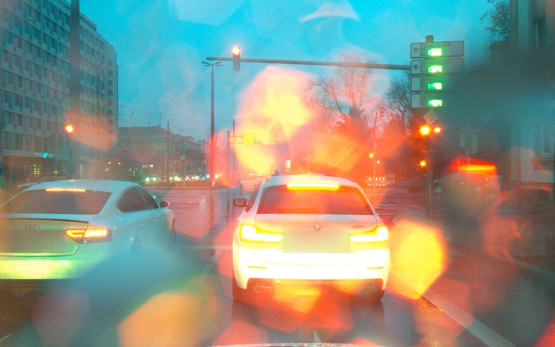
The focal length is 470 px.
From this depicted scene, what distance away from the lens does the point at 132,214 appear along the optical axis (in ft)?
19.7

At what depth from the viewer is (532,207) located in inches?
679

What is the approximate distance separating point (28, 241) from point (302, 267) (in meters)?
2.90

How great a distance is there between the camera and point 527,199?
17.7 metres

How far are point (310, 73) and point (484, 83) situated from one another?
12968 millimetres

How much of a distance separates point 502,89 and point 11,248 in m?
15.2

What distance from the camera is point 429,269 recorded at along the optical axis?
4.75 m

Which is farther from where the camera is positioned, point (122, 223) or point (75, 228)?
point (122, 223)

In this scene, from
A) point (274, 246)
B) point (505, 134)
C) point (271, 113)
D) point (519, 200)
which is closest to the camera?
point (274, 246)

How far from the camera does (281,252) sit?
483cm

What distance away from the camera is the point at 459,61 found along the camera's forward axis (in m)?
16.1

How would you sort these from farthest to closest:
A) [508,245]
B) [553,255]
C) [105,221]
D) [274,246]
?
[508,245] > [553,255] > [105,221] > [274,246]

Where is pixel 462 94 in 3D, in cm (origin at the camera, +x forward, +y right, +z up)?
(1611, 625, 250)

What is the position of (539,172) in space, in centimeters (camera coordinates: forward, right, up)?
(1690, 934, -7)

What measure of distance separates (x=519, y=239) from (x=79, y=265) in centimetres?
889

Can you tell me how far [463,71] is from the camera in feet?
52.8

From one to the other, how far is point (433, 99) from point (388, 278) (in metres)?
12.7

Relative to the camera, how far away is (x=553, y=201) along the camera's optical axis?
16011 millimetres

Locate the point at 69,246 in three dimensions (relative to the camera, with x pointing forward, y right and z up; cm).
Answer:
(500, -228, -77)

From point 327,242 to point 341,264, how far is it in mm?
254

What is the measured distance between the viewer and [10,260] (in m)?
4.90

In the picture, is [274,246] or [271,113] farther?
[271,113]

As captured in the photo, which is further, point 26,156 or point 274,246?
point 26,156
